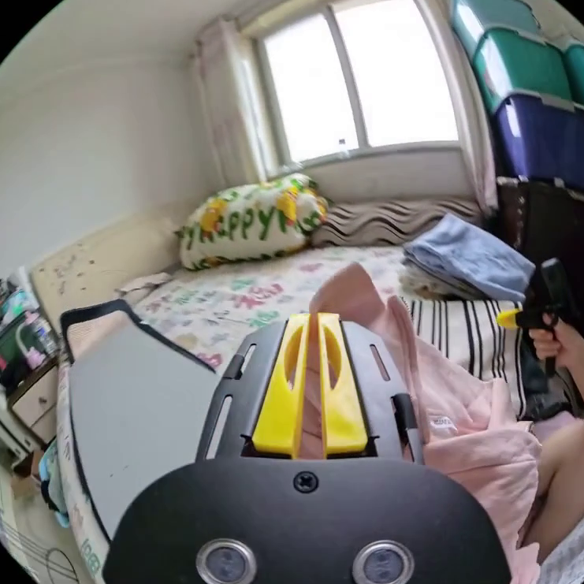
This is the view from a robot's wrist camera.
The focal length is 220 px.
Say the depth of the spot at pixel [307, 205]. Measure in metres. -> 1.33
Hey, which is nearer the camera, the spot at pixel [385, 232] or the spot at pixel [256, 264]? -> spot at pixel [385, 232]
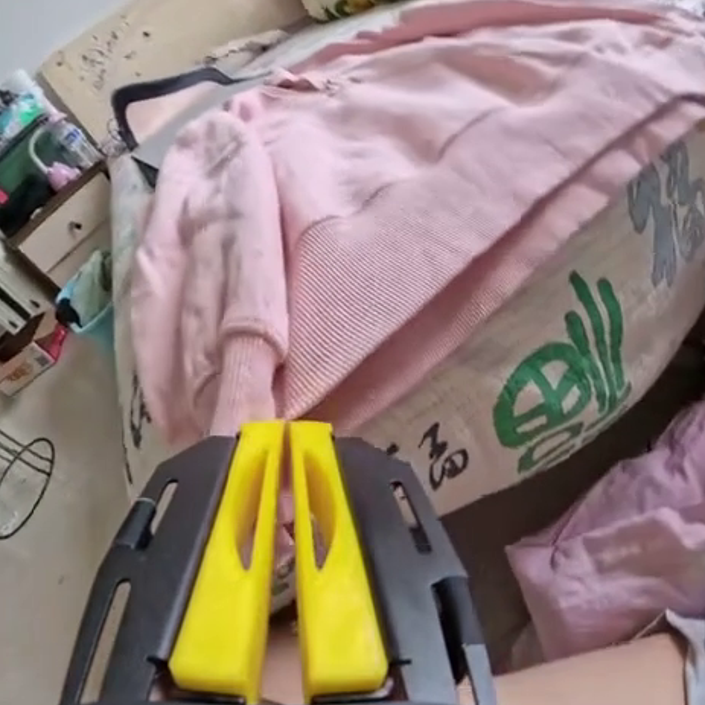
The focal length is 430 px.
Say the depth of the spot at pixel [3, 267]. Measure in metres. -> 1.59
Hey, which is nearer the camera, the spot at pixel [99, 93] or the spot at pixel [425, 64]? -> spot at pixel [425, 64]
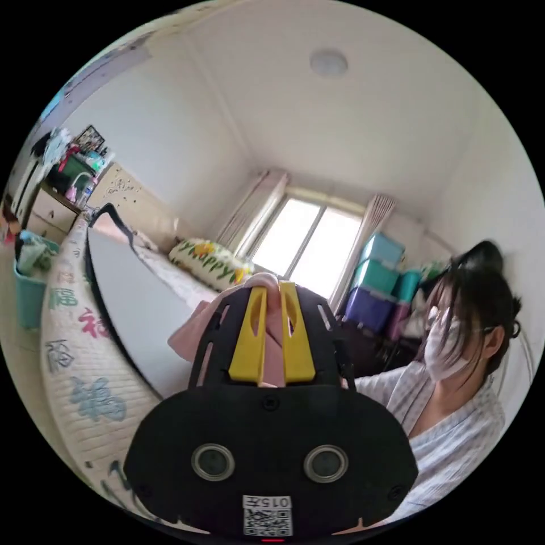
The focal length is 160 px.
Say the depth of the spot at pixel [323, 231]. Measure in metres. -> 2.54
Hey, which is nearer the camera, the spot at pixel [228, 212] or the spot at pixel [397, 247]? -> spot at pixel [397, 247]
